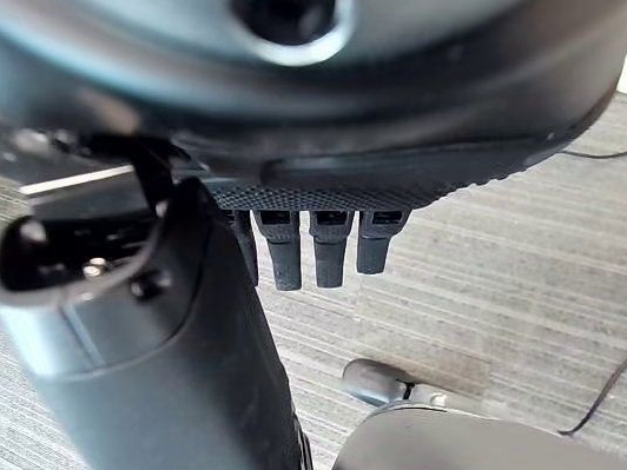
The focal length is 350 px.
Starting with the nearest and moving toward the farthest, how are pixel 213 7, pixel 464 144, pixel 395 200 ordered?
pixel 213 7, pixel 464 144, pixel 395 200

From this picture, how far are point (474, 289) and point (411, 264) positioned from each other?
0.110m

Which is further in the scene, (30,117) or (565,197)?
(565,197)

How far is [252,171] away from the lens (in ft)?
0.222

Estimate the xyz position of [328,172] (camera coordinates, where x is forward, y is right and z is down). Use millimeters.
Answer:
(68, 3, -12)

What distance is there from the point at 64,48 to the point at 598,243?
714 mm

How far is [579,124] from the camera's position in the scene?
0.069 m

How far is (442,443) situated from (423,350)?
508 millimetres

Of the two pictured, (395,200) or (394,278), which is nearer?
(395,200)

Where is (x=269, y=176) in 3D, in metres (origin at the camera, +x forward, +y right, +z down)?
(0.069, -0.009, -0.011)

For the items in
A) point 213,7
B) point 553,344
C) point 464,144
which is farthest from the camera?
point 553,344

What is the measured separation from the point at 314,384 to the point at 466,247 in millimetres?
362

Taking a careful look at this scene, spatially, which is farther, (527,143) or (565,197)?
(565,197)

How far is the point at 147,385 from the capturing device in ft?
0.159

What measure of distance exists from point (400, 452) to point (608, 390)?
59.6cm

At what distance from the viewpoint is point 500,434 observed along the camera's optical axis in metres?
0.131

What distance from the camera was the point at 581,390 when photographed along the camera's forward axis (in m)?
0.525

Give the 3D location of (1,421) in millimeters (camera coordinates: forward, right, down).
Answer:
(815, -730, 436)

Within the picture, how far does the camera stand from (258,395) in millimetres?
64

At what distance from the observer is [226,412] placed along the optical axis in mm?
57

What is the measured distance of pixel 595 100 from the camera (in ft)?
0.214

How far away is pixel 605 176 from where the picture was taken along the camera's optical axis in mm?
581

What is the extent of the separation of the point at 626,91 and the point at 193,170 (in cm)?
79.1
